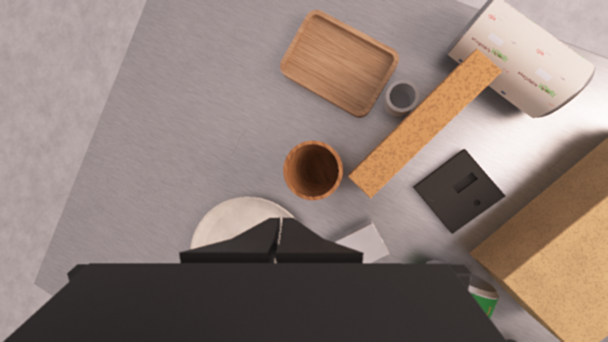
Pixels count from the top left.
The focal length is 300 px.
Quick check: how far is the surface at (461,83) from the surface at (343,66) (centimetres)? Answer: ~14.8 centimeters
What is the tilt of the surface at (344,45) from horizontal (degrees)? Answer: ~0 degrees
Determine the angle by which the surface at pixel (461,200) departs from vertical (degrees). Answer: ~90 degrees
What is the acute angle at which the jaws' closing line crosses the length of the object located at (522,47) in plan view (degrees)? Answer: ~40 degrees
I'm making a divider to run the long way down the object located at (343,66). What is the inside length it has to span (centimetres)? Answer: ~11.5 centimeters
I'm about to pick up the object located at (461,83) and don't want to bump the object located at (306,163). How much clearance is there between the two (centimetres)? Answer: ~0.6 centimeters
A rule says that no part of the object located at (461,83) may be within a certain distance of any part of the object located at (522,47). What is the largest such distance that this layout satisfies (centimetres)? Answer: ~1.0 centimeters
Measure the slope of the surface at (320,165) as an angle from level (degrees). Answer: ~0 degrees
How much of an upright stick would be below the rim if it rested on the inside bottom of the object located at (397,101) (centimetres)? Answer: ~3.3 centimeters
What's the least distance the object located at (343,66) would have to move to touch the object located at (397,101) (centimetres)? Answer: ~0.6 centimeters
